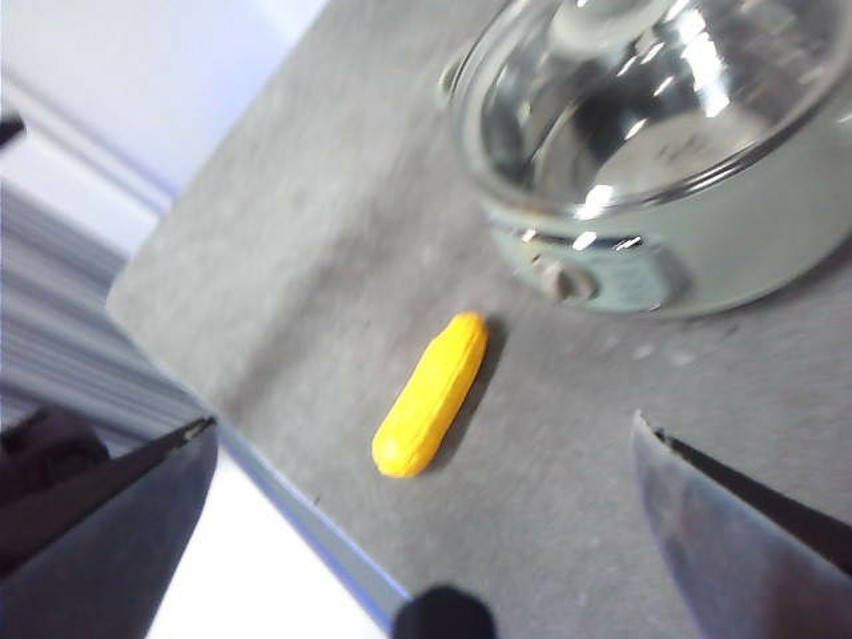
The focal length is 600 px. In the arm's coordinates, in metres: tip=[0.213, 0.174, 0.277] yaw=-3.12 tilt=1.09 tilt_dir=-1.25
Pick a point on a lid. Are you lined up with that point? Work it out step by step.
Lid: pixel (595, 107)
Going straight down, the gripper lands at: (669, 626)
Gap right in the picture ≈ 0.033 m, after correcting for the viewing angle (in raw pixels, the point is left of the landing spot)
Gap up in the picture ≈ 0.338 m
Picture right, in the arm's axes = (cos(yaw), sin(yaw)) = (cos(-3.12), sin(-3.12)) = (-1.000, -0.022)
Picture up, in the arm's axes = (-sin(yaw), cos(yaw)) = (0.022, -1.000)
Move = gap right · picture right + gap up · picture up = 0.033 · (-1.000, -0.022) + 0.338 · (0.022, -1.000) = (-0.026, -0.339) m
Goal = tip + move = (0.213, 0.174) + (-0.026, -0.339) = (0.187, -0.165) m
Distance to move = √((-0.026)² + (-0.339)²) = 0.340 m
Lined up (within 0.02 m)? 0.340 ≥ 0.02, so no
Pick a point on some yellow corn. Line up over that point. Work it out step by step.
Yellow corn: pixel (409, 435)
Going straight down, the gripper lands at: (669, 626)
Gap right in the picture ≈ -0.142 m
Gap up in the picture ≈ 0.123 m
Picture right, in the arm's axes = (cos(yaw), sin(yaw)) = (cos(-3.12), sin(-3.12)) = (-1.000, -0.022)
Picture up, in the arm's axes = (-sin(yaw), cos(yaw)) = (0.022, -1.000)
Move = gap right · picture right + gap up · picture up = -0.142 · (-1.000, -0.022) + 0.123 · (0.022, -1.000) = (0.145, -0.120) m
Goal = tip + move = (0.213, 0.174) + (0.145, -0.120) = (0.358, 0.054) m
Distance to move = √(0.145² + (-0.120)²) = 0.188 m
Lined up already (within 0.02 m)? 0.188 ≥ 0.02, so no
